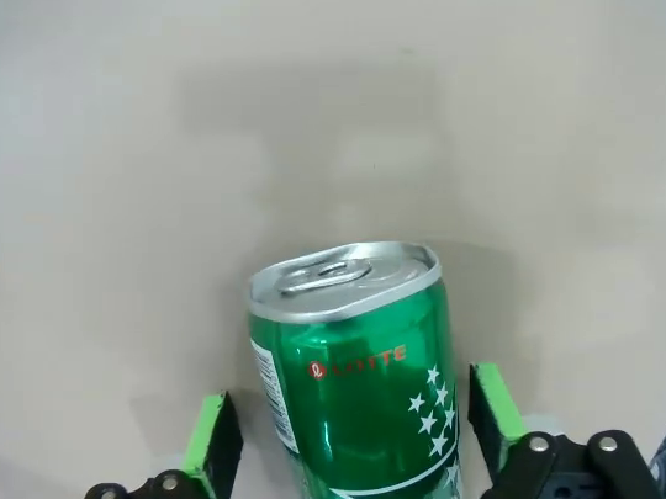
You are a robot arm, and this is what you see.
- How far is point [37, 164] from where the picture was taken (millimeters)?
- It's 117 mm away.
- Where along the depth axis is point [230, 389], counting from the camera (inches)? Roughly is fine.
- Roughly 5 in.
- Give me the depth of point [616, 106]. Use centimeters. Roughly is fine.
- 14 cm.
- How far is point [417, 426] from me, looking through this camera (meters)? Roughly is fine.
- Depth: 0.11 m.
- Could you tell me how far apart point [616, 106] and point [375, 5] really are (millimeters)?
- My estimate is 98 mm.
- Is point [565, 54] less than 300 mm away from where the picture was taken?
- Yes.
